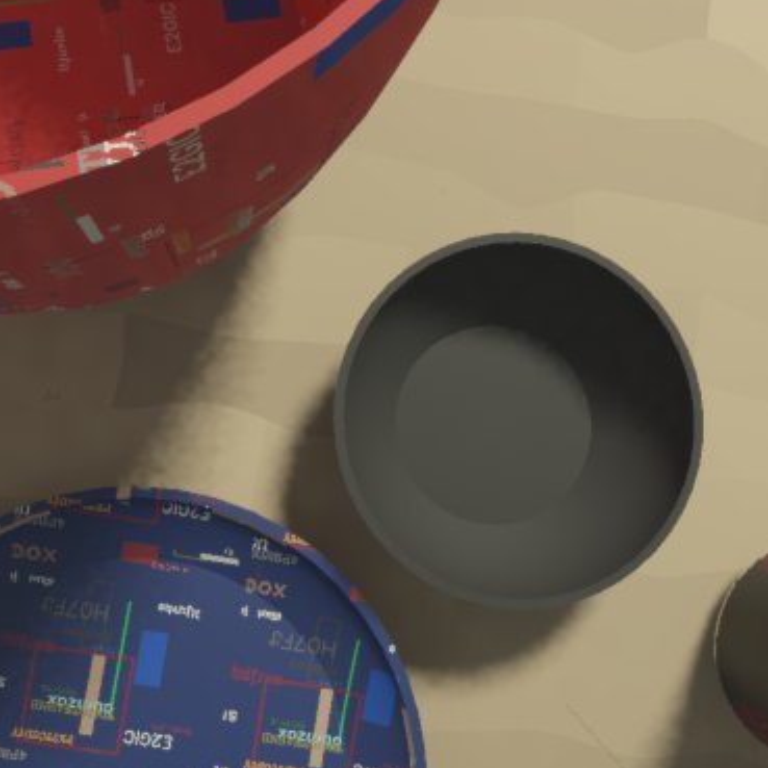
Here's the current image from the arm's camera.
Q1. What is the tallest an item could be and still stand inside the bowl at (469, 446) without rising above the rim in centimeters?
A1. About 2.1cm.

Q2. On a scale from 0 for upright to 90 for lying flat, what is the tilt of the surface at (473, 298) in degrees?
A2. About 46 degrees.

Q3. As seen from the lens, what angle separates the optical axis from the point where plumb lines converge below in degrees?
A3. About 11 degrees.

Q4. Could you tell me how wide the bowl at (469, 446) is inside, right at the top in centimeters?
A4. About 7.8cm.

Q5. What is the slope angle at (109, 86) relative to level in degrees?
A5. About 0 degrees.

